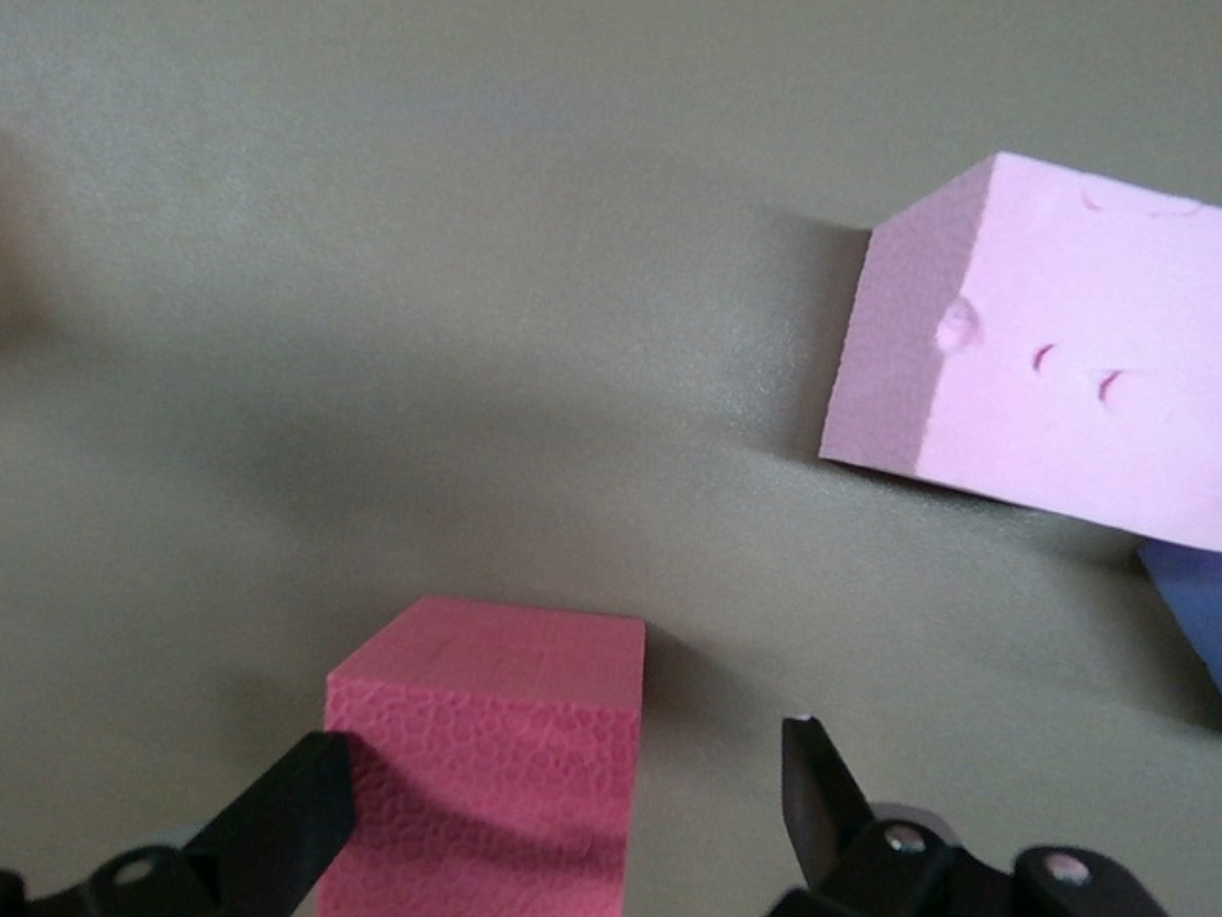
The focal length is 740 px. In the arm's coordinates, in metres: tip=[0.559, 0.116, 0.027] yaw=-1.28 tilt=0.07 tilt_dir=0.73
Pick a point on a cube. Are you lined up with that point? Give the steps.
Cube: pixel (487, 767)
Spot straight below the gripper: (566, 730)
Gap right in the image ~ -0.012 m
Gap up in the image ~ 0.005 m, after correcting for the viewing angle (in raw pixels, the point is below the landing spot)
Image right, in the arm's axes = (cos(yaw), sin(yaw)) = (cos(-1.28), sin(-1.28)) = (0.287, -0.958)
Image up, in the arm's axes = (-sin(yaw), cos(yaw)) = (0.958, 0.287)
Move = gap right * image right + gap up * image up = -0.012 * (0.287, -0.958) + 0.005 * (0.958, 0.287) = (0.001, 0.013) m
Goal = tip + move = (0.559, 0.116) + (0.001, 0.013) = (0.560, 0.129) m
Distance to move = sqrt(0.001**2 + 0.013**2) = 0.013 m
Lined up (within 0.02 m)? 0.013 < 0.02, so yes
